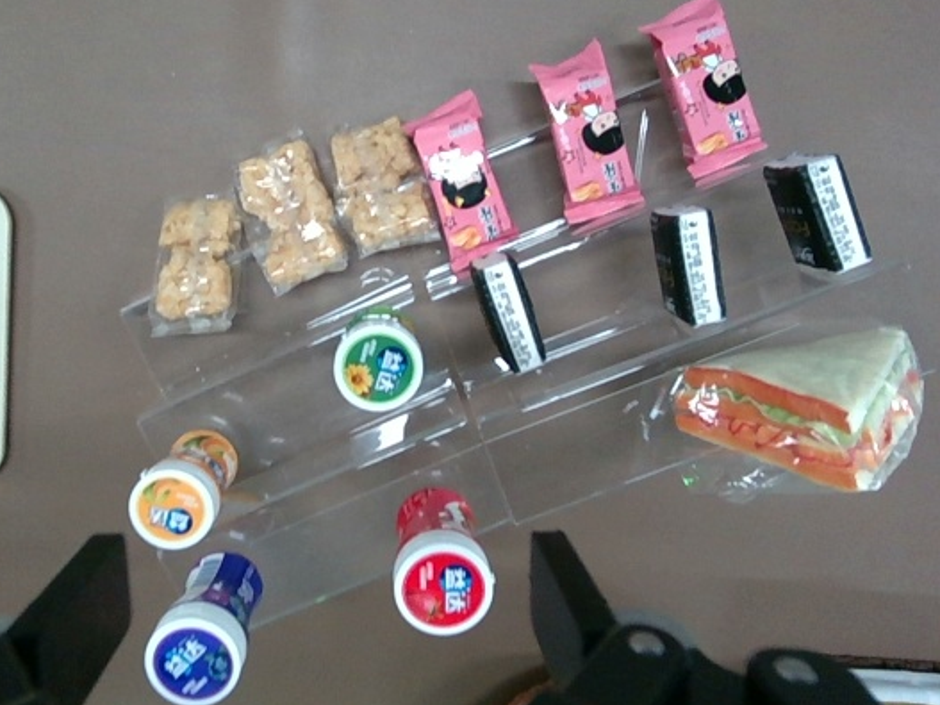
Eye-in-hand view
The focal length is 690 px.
(1) Is the fingertip distance to the sandwich at column 824, row 407 shorter than 57 cm?
Solution: Yes.
